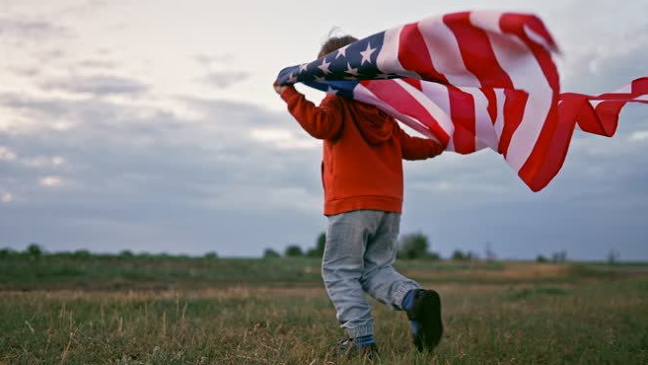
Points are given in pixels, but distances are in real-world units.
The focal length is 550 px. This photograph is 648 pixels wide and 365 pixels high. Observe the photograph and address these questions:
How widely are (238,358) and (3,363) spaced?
1150 mm

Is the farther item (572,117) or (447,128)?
(447,128)

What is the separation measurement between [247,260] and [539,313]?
15.0 metres

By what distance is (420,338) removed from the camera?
3.24 metres

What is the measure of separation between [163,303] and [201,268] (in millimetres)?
10877

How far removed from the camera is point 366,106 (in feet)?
13.0

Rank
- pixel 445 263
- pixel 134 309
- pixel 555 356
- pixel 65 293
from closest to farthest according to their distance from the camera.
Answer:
pixel 555 356 → pixel 134 309 → pixel 65 293 → pixel 445 263

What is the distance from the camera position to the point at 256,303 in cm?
600

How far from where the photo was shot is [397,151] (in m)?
3.87

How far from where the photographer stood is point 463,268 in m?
23.7

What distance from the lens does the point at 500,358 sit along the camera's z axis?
309cm

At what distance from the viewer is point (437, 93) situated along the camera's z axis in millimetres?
4330

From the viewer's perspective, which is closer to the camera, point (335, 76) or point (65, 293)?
point (335, 76)

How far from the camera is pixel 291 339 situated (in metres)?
3.67

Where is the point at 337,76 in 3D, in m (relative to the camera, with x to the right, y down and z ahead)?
(0.09, -0.69, 3.59)

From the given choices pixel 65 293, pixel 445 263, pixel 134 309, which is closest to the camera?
pixel 134 309

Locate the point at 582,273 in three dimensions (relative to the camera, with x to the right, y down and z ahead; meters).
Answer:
(9.39, 3.31, 19.57)

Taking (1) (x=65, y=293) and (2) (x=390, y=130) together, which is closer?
(2) (x=390, y=130)

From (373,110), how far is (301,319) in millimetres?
1917

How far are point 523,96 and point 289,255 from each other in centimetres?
2539

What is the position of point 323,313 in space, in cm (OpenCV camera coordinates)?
(-1, 128, 536)

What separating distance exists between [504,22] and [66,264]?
1346 cm

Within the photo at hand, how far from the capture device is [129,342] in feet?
11.0
